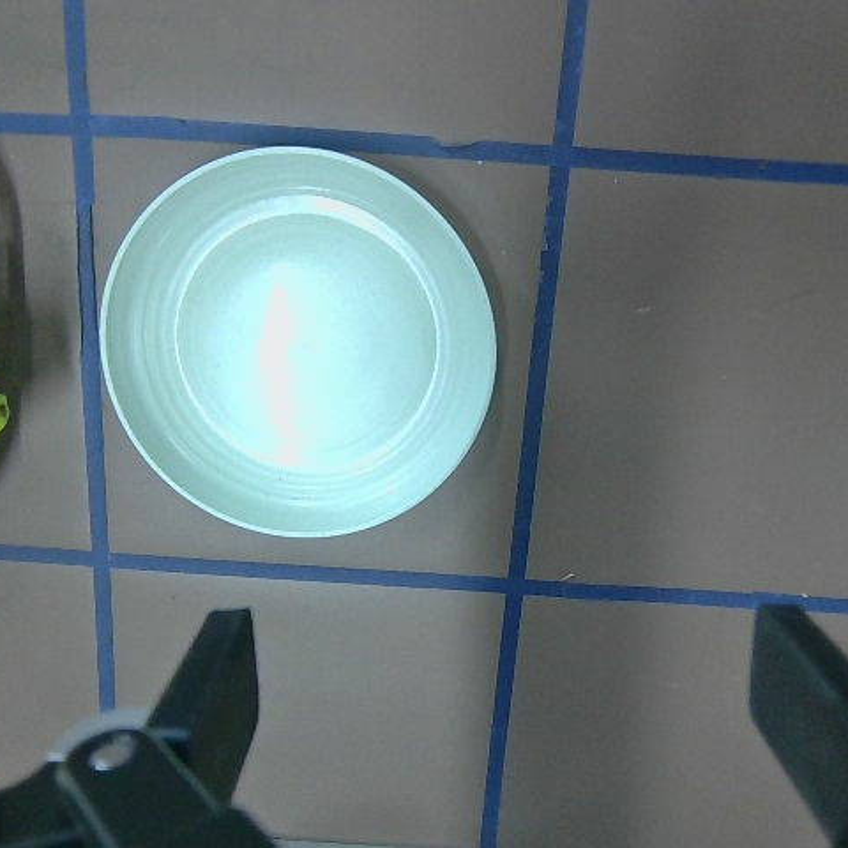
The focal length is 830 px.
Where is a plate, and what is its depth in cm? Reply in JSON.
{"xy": [297, 334], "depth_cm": 42.8}
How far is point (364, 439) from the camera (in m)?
0.441
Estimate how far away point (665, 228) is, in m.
0.418
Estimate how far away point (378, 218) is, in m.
0.406
